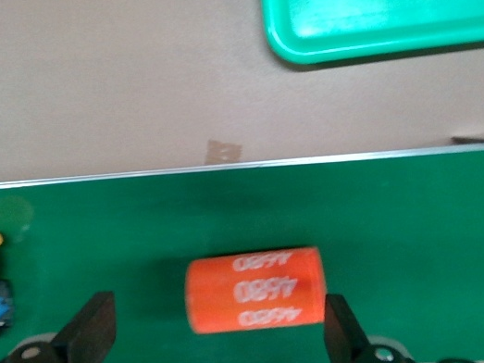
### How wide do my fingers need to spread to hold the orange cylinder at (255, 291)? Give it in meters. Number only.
0.043

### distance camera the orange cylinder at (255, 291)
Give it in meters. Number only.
0.202

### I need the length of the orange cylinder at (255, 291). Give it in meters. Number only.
0.080

